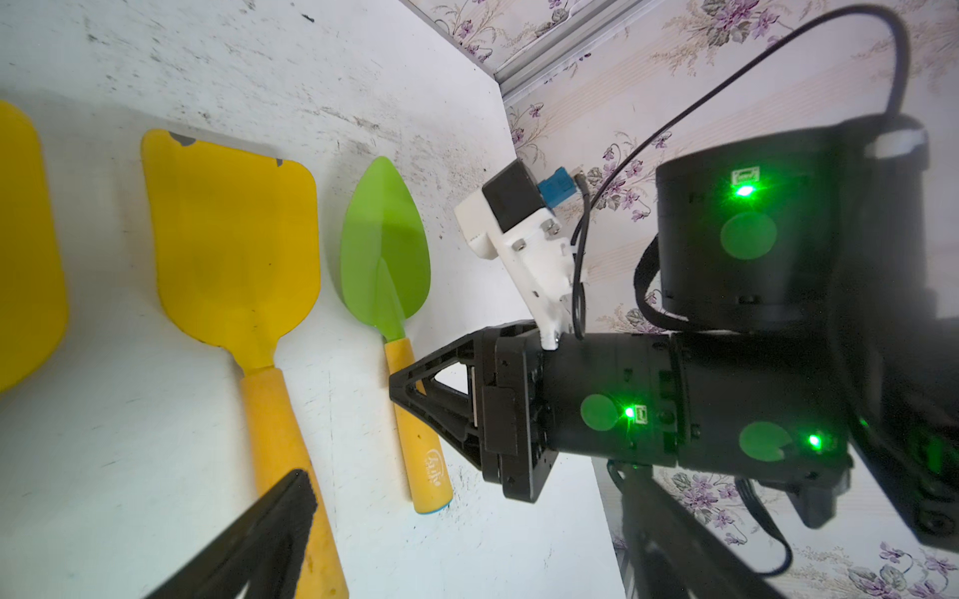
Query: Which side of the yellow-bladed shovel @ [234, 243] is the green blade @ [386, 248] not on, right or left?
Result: Left
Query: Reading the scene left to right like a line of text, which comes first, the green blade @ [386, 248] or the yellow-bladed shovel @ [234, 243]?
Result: The yellow-bladed shovel
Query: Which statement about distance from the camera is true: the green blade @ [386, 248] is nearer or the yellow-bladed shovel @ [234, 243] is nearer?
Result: The yellow-bladed shovel is nearer
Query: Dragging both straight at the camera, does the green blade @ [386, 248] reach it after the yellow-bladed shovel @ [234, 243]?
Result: Yes
